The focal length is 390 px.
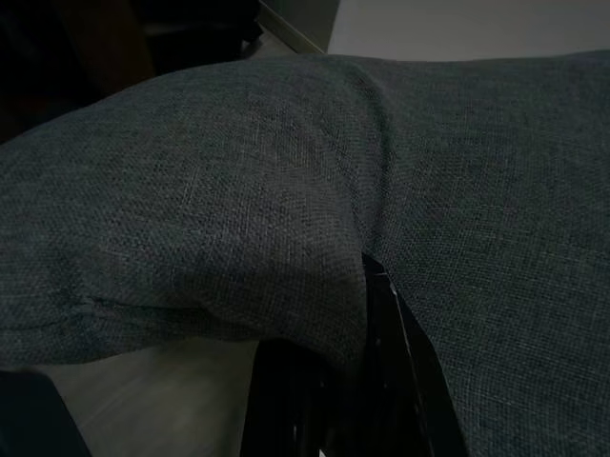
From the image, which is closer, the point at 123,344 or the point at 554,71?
the point at 123,344

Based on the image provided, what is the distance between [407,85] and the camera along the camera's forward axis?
0.469 ft

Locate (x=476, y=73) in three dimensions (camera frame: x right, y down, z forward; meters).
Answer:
(0.063, -0.058, 0.145)

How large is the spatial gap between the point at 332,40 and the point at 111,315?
395mm

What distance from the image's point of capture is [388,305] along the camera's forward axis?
0.241ft

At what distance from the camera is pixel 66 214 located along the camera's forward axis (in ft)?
0.230

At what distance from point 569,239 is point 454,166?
0.120ft

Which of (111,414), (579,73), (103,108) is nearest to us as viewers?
(103,108)

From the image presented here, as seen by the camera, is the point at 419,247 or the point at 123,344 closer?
the point at 123,344

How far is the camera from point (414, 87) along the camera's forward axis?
0.142 meters

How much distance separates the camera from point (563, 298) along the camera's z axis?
0.297 ft

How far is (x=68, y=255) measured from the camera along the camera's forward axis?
6.8 centimetres

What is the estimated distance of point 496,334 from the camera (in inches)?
3.49

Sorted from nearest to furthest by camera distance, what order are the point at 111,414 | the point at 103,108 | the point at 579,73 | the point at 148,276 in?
the point at 148,276 < the point at 103,108 < the point at 579,73 < the point at 111,414

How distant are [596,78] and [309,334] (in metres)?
0.143

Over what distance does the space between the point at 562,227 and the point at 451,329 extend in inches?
1.68

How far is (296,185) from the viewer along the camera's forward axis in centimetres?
8.0

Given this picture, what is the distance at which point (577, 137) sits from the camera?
12.2 centimetres

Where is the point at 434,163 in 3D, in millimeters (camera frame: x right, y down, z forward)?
(39, -20, 119)

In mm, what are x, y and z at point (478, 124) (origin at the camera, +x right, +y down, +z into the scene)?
(56, -34, 126)

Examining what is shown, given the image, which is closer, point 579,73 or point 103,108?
point 103,108

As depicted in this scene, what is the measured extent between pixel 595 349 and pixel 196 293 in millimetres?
84

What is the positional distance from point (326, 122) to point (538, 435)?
9.0 cm
